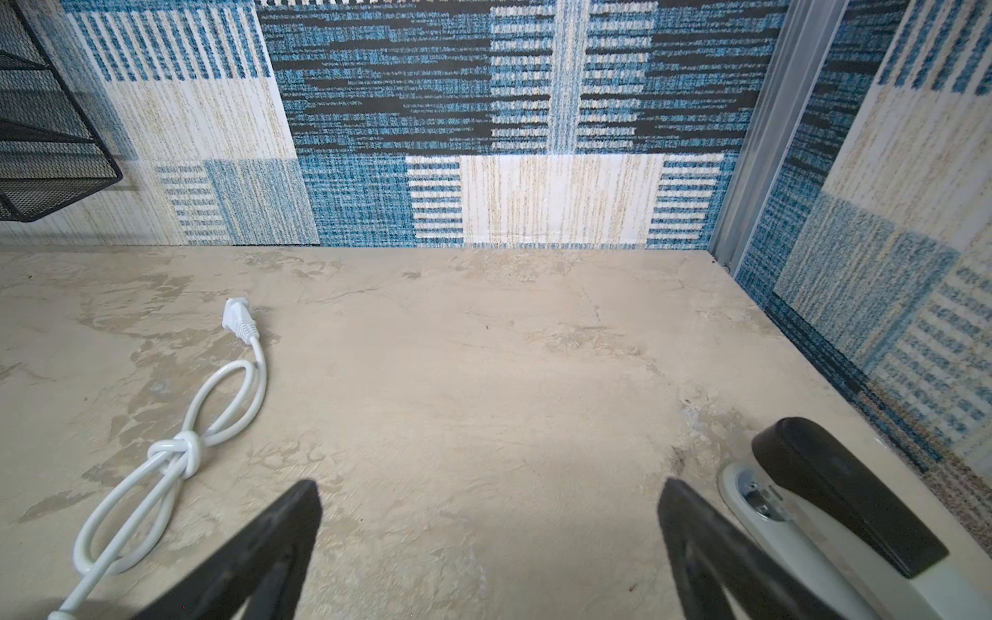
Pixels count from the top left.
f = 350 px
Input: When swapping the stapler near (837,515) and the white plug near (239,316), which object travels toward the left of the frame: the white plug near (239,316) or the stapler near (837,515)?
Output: The stapler.
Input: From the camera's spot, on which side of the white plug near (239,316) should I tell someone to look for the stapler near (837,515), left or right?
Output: Right.
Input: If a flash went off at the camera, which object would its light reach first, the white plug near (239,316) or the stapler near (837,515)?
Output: The stapler.
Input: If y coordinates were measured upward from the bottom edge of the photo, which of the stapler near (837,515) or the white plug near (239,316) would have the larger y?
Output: The white plug.
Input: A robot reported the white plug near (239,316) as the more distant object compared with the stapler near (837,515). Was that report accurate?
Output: Yes.
